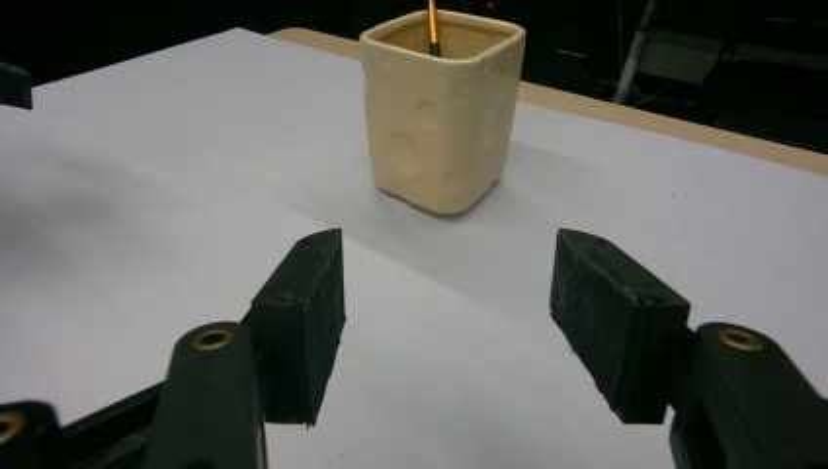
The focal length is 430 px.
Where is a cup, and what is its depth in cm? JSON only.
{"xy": [440, 100], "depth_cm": 23.2}
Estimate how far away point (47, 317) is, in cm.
23.2
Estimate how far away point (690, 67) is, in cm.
136.0
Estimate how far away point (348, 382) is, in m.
0.20
